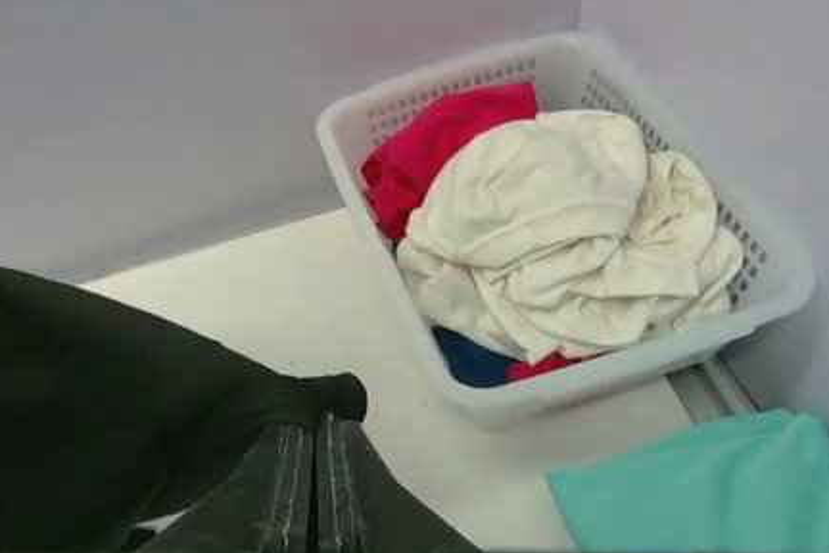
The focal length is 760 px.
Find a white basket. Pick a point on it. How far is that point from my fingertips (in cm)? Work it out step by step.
Where the fingertips would meet: pixel (301, 423), depth ≈ 14.9 cm
White basket: pixel (574, 70), depth ≈ 67.5 cm
Forward = object depth − fingertip depth = 67.5 − 14.9 = 52.6 cm
Right of the fingertips ≈ 23.5 cm
Down from the fingertips ≈ -25.0 cm
Total distance = √(forward² + right² + down²) = √(52.6² + 23.5² + (-25.0)²) = 62.8 cm
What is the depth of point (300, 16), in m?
0.614
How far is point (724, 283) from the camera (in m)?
0.528
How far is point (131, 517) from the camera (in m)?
0.198
